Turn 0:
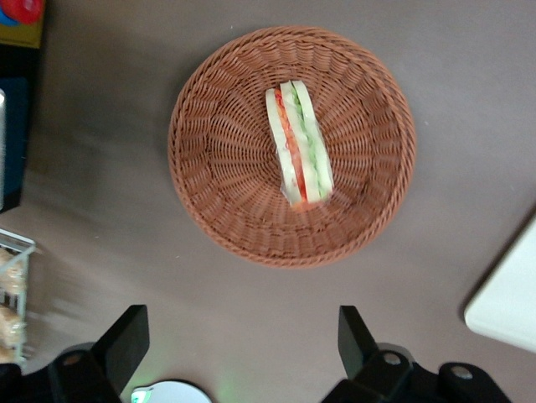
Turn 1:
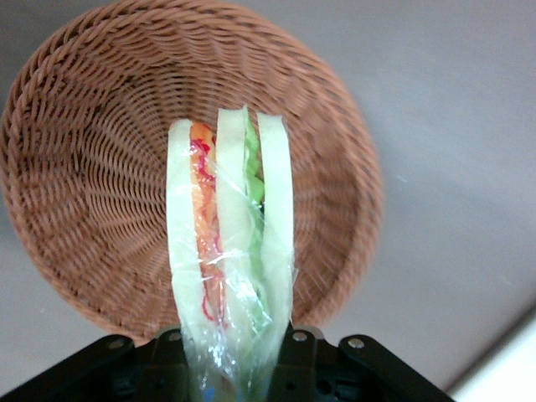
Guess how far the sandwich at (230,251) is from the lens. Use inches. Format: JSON {"estimate_in": 4.3}
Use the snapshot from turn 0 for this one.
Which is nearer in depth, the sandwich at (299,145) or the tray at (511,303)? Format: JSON {"estimate": "sandwich"}
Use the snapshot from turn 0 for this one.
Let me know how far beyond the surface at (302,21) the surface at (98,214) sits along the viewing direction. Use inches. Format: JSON {"estimate_in": 5.2}
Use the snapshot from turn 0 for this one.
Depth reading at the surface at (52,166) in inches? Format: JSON {"estimate_in": 19.0}
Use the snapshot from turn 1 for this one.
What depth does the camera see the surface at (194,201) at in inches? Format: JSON {"estimate_in": 4.4}
